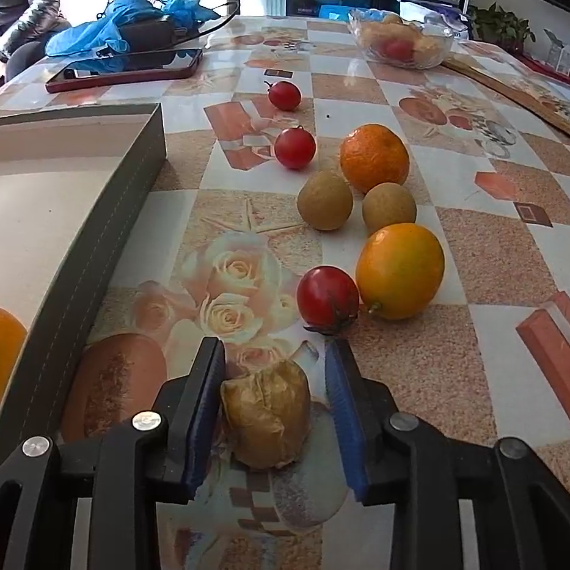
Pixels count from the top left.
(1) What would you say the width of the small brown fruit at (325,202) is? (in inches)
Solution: 1.0 in
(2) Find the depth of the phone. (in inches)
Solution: 12.6 in
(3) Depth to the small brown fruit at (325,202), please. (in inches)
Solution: 6.4 in
